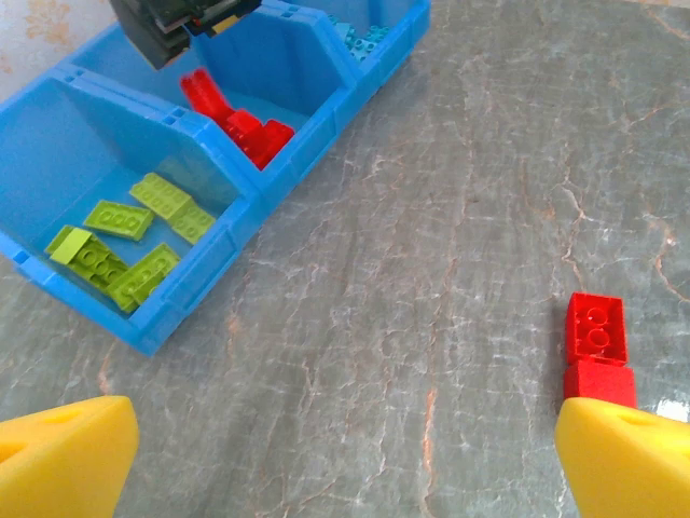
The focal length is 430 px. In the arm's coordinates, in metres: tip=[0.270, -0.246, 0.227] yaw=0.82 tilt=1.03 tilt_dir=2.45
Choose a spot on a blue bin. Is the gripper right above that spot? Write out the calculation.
Blue bin: at (101, 121)
Where the gripper would land: (384, 493)
Error right in the picture ≈ -0.250 m
Error up in the picture ≈ 0.309 m
Picture right, in the arm's axes = (cos(yaw), sin(yaw)) = (cos(0.82), sin(0.82)) = (0.682, 0.731)
Picture up, in the arm's axes = (-sin(yaw), cos(yaw)) = (-0.731, 0.682)
Move = error right × picture right + error up × picture up = -0.250 × (0.682, 0.731) + 0.309 × (-0.731, 0.682) = (-0.396, 0.028) m
Target = tip + move = (0.270, -0.246) + (-0.396, 0.028) = (-0.126, -0.218) m
Length of the move = √((-0.396)² + 0.028²) = 0.397 m
Lined up (within 0.02 m)? 0.397 ≥ 0.02, so no
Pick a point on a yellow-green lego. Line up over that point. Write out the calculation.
Yellow-green lego: at (113, 218)
Where the gripper would land: (384, 493)
Error right in the picture ≈ -0.251 m
Error up in the picture ≈ 0.237 m
Picture right, in the arm's axes = (cos(yaw), sin(yaw)) = (cos(0.82), sin(0.82)) = (0.682, 0.731)
Picture up, in the arm's axes = (-sin(yaw), cos(yaw)) = (-0.731, 0.682)
Move = error right × picture right + error up × picture up = -0.251 × (0.682, 0.731) + 0.237 × (-0.731, 0.682) = (-0.344, -0.022) m
Target = tip + move = (0.270, -0.246) + (-0.344, -0.022) = (-0.074, -0.268) m
Length of the move = √((-0.344)² + (-0.022)²) = 0.345 m
Lined up to begin with (within 0.02 m)? 0.345 ≥ 0.02, so no
